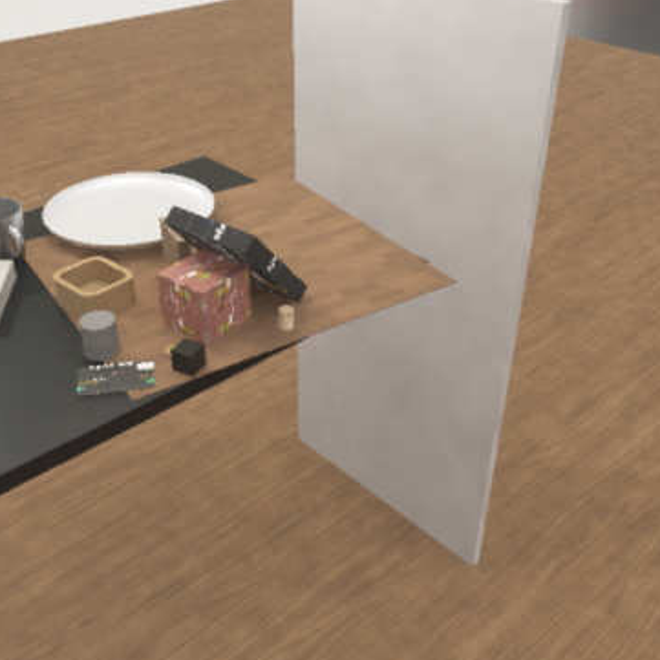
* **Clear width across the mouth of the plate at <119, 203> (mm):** 256 millimeters
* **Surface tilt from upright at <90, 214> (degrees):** 90 deg
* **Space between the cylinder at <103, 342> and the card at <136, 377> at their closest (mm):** 9 millimeters
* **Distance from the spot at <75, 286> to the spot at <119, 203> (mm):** 272 millimeters
